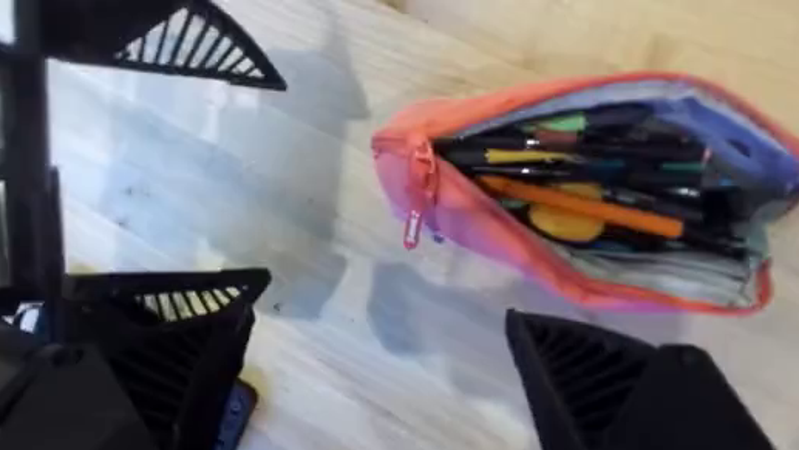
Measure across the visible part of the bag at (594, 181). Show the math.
Physical size: about 10.9 cm
Endpoints: (589, 304), (599, 77)
Apparent size = sqrt((599 - 589)^2 + (304 - 77)^2) = 227 px
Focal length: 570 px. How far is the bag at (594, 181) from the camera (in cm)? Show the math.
Distance = focal length * physical size / apparent size = 570 * 10.9 / 227 = 27.4 cm
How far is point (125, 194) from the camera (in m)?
0.441
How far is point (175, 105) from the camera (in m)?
0.420
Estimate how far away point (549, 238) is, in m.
0.329
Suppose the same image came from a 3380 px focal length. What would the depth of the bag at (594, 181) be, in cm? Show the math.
Distance = focal length * physical size / apparent size = 3380 * 10.9 / 227 = 162.3 cm
